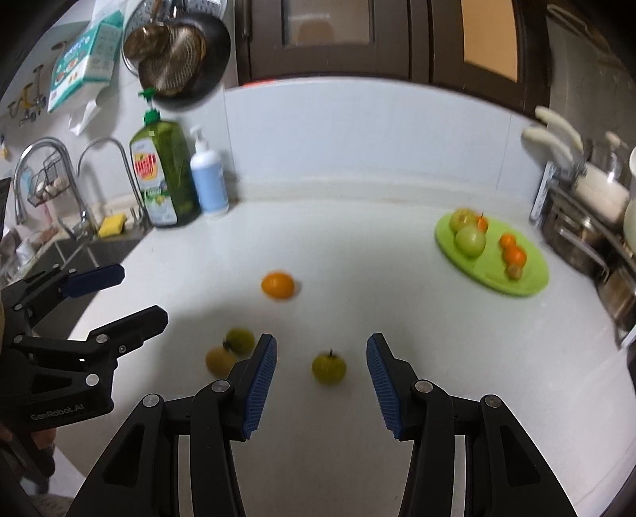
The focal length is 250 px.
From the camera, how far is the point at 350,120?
0.393 metres

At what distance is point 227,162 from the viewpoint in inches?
18.23

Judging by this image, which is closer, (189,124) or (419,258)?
(419,258)

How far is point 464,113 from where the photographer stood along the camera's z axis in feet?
1.124

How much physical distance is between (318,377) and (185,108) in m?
0.553

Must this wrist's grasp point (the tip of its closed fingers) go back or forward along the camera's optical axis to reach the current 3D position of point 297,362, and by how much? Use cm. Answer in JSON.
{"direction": "forward", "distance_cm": 9.4}

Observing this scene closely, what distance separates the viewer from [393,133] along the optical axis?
39.9 centimetres

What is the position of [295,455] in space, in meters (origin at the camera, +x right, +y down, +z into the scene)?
(-0.020, 0.144, 0.155)

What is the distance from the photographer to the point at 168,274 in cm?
32.8

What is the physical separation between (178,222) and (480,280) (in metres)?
0.540

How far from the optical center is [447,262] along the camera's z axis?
331 millimetres

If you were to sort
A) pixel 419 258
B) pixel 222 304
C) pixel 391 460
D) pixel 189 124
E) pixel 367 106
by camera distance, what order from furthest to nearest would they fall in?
pixel 189 124 → pixel 367 106 → pixel 419 258 → pixel 222 304 → pixel 391 460

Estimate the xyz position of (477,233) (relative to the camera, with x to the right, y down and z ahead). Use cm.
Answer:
(22.8, -5.9, 30.4)

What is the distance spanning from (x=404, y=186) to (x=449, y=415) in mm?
472

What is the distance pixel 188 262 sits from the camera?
0.348 metres

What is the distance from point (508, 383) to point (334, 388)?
0.605ft

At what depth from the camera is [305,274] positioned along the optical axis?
12.55 inches

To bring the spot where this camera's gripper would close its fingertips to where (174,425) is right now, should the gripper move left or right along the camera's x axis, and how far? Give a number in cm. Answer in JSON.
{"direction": "left", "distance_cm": 5.1}

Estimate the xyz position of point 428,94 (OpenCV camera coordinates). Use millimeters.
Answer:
(199, -334, 334)

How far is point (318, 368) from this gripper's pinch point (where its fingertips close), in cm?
8.0

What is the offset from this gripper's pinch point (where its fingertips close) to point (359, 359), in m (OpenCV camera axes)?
(0.035, 0.046, 0.094)

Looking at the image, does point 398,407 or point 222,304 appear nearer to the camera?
point 398,407

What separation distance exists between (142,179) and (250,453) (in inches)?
18.83

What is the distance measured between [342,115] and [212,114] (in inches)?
10.41

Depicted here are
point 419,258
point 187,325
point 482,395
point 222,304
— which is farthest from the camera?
point 419,258

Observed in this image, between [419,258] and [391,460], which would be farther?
[419,258]

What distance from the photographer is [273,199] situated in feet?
1.636
